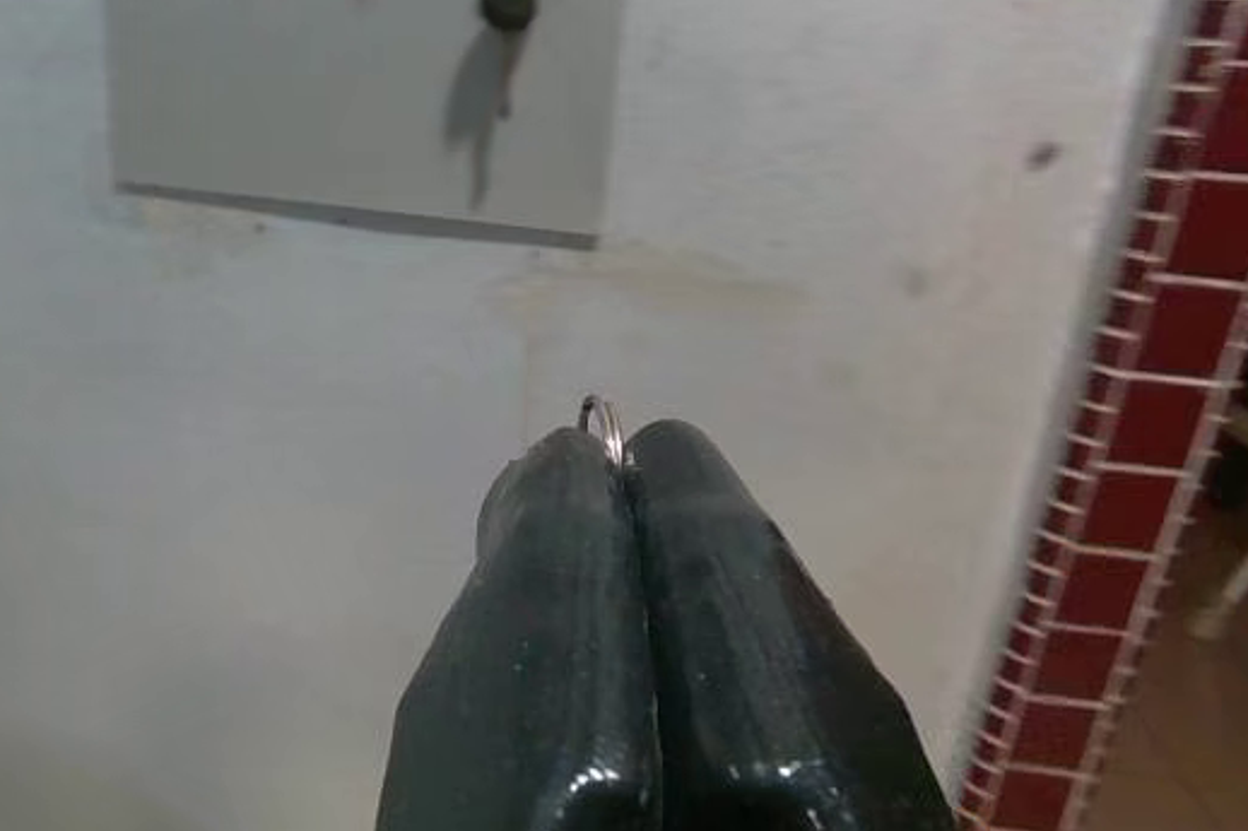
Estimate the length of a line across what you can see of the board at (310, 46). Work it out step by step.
Actual size ≈ 28.3 cm
Edges: (107, 46), (617, 46)
Size in pixels = 617 − 107 = 510 px
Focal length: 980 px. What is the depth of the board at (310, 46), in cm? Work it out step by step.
Depth = focal length × actual size ÷ size in pixels = 980 × 28.3 ÷ 510 = 54.4 cm
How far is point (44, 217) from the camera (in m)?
0.586
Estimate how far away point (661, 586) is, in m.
0.069
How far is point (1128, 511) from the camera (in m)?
0.548
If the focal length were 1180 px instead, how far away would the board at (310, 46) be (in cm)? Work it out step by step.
Depth = focal length × actual size ÷ size in pixels = 1180 × 28.3 ÷ 510 = 65.5 cm
